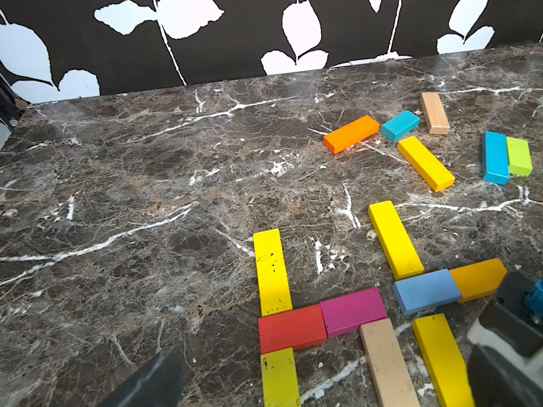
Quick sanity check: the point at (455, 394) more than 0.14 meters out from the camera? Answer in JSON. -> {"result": true}
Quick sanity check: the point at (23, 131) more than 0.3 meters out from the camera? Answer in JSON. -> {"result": true}
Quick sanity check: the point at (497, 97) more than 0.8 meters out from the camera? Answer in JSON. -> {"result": false}
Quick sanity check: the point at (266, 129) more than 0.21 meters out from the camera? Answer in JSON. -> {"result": true}
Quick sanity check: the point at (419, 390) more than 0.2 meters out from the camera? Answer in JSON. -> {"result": true}
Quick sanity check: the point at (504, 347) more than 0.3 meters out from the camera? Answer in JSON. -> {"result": false}
